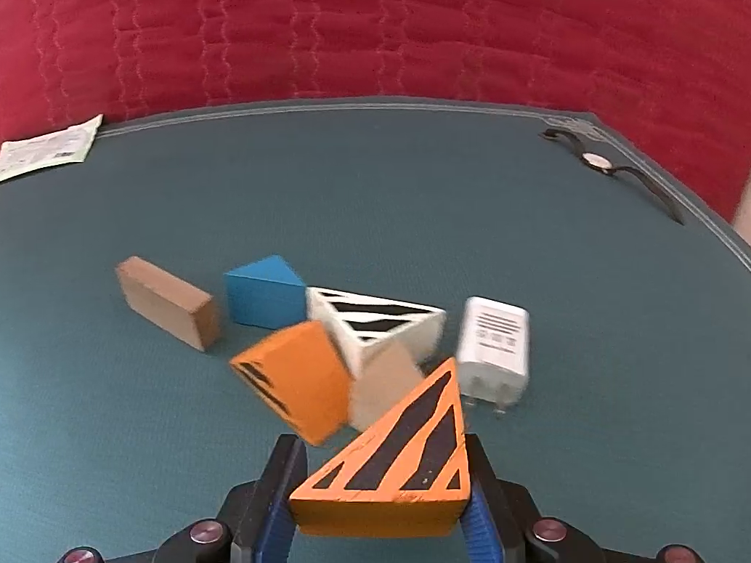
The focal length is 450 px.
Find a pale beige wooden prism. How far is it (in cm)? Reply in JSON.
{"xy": [389, 375], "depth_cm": 17.2}
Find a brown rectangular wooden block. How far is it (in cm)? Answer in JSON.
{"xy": [163, 299], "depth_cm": 18.4}
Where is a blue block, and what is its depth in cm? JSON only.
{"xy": [264, 293], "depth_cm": 19.7}
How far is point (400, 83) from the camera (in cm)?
47.4
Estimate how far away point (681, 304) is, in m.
0.255
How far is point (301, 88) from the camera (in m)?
0.454
